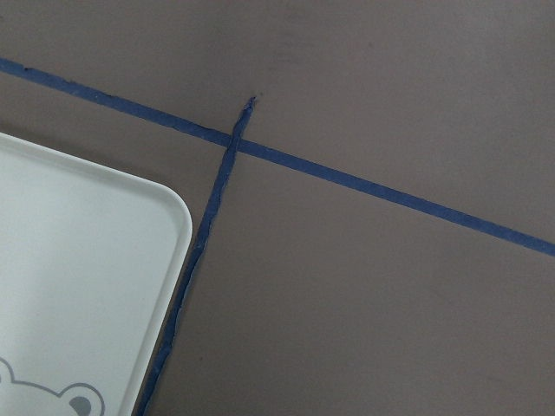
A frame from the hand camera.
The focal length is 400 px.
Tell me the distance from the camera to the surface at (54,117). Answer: Maybe 30.2 centimetres.
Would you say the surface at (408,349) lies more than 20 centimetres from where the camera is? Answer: yes
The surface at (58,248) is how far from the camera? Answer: I'd estimate 29.7 centimetres.
